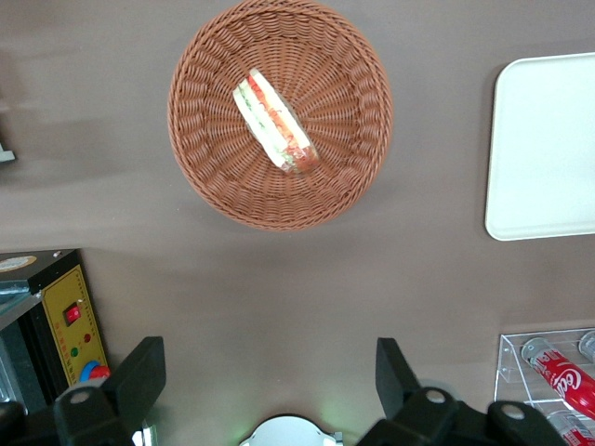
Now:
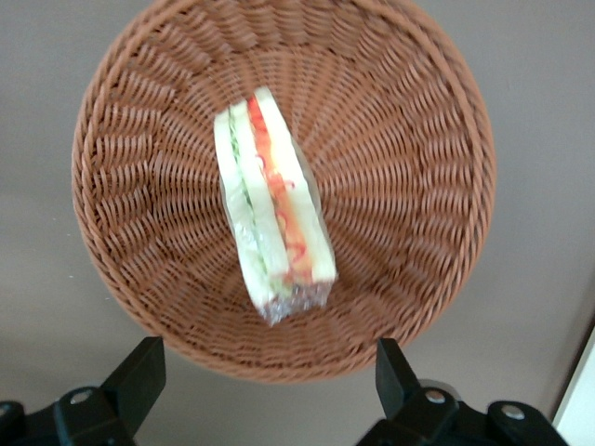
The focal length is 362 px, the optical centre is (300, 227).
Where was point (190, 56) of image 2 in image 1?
[210, 64]
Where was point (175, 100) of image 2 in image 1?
[208, 90]
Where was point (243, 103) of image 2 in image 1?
[244, 80]
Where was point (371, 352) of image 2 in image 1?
[352, 194]
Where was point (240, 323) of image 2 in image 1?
[278, 205]
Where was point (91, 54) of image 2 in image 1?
[157, 79]
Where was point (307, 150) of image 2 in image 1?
[285, 95]
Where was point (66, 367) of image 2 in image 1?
[189, 263]
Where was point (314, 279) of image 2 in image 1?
[301, 147]
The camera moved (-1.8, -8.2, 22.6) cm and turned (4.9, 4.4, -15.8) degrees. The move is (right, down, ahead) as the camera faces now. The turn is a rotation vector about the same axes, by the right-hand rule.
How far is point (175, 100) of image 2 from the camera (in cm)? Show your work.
Same point in image 1: (208, 90)
Lens distortion: small
Corrected for the turn = (208, 90) rotated by (-4.9, -4.4, 15.8) degrees = (218, 99)
Shift in x = 218 − 175 = 43 px
Pixels from centre = 218 − 300 = -82 px
Depth = (focal length × move right − pixels from centre × move ahead) ÷ shift = (362 × (-1.8) − (-82) × 22.6) ÷ 43 = (-651.6 − (-1853.2)) ÷ 43 = 1201.6 ÷ 43 = 27.9 cm
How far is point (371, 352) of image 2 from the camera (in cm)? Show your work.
Same point in image 1: (352, 194)
Lens distortion: small
Corrected for the turn = (352, 194) rotated by (-4.9, -4.4, 15.8) degrees = (327, 236)
Shift in y = 236 − 352 = -116 px
Pixels from centre = 236 − 227 = 9 px
Depth = (focal length × move down − pixels from centre × move ahead) ÷ shift = (362 × (-8.2) − 9 × 22.6) ÷ (-116) = (-2968.4 − 203.4) ÷ (-116) = -3171.8 ÷ (-116) = 27.3 cm
